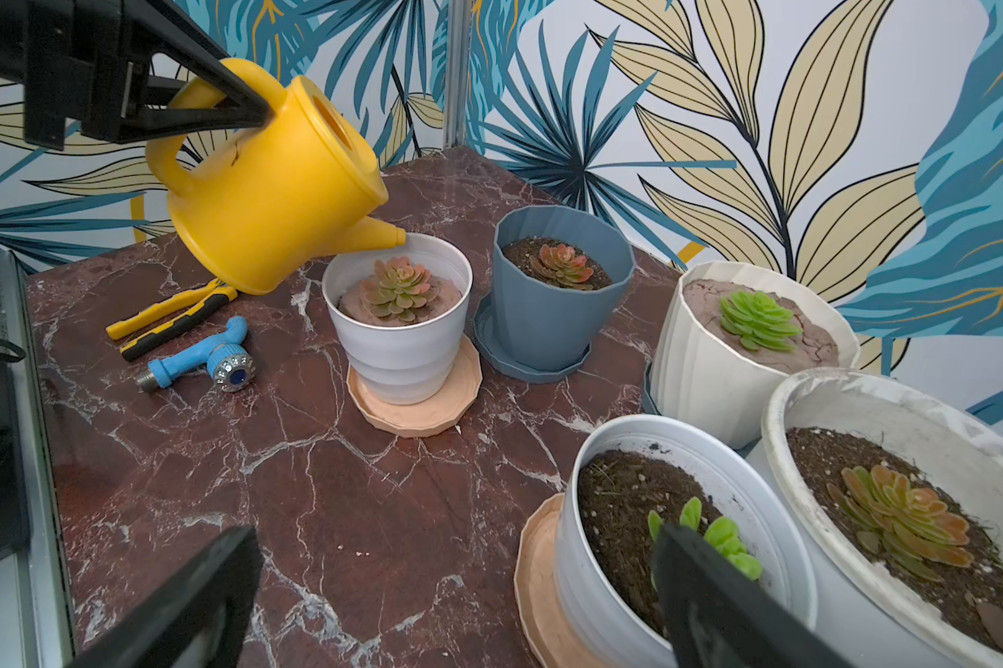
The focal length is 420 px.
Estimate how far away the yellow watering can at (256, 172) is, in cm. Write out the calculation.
Actual span: about 13.6 cm
Edge pixels: (167, 207), (358, 134)
Span in the image = sqrt((358 - 167)^2 + (207 - 134)^2) = 204 px
Depth = focal length * actual span / span in the image = 420 * 13.6 / 204 = 28.0 cm
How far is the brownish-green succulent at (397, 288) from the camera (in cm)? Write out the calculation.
Actual span: about 5.1 cm
Edge pixels: (374, 280), (430, 301)
Span in the image = sqrt((430 - 374)^2 + (301 - 280)^2) = 60 px
Depth = focal length * actual span / span in the image = 420 * 5.1 / 60 = 35.7 cm
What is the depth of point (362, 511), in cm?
34.3
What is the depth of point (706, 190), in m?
0.56
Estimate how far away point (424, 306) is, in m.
0.37
